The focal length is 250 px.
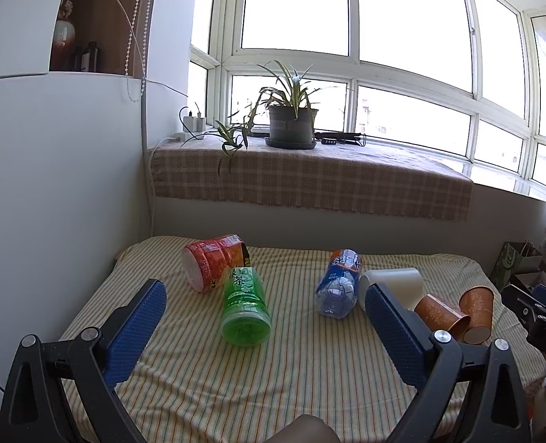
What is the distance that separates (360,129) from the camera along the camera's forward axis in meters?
1.215

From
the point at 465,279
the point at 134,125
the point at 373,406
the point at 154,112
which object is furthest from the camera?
the point at 154,112

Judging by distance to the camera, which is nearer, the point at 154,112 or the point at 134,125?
the point at 134,125

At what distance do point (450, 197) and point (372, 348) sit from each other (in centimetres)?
50.0

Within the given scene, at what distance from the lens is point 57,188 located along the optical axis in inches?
11.47

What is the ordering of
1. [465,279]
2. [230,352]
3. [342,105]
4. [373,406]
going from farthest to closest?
[342,105] > [465,279] > [230,352] > [373,406]

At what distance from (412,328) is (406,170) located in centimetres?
57.7

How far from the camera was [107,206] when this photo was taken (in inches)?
17.50

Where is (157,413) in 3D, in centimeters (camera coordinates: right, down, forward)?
(-12.2, 21.1, 18.7)

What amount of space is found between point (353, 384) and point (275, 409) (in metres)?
0.101

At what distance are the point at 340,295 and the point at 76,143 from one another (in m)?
0.504

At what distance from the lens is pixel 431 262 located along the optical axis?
1.599 feet

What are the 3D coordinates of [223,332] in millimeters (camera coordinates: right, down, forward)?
(-60, 138, 281)

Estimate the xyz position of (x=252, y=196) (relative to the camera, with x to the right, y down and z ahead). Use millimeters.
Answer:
(-50, -60, 597)

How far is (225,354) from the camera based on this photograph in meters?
0.283

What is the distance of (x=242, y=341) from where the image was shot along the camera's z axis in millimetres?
288

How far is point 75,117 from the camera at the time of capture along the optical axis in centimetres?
30.1

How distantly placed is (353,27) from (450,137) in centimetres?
86.5

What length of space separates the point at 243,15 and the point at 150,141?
949 mm

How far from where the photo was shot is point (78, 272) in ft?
1.172

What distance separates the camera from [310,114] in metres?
0.615
